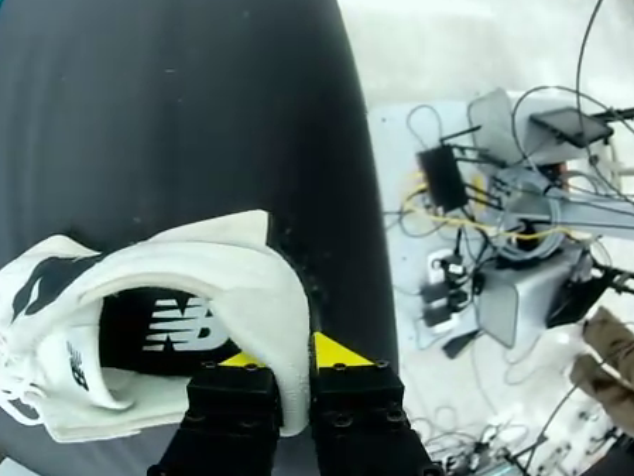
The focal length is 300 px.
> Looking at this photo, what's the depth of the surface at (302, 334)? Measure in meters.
0.102 m.
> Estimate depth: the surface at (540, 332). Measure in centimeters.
73.5 cm.
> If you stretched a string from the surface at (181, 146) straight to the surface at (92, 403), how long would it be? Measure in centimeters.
15.6 cm.
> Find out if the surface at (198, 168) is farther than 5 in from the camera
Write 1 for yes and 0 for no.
1
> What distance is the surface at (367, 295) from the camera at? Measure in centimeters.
19.2 cm.
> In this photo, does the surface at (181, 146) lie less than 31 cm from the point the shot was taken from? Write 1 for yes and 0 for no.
1
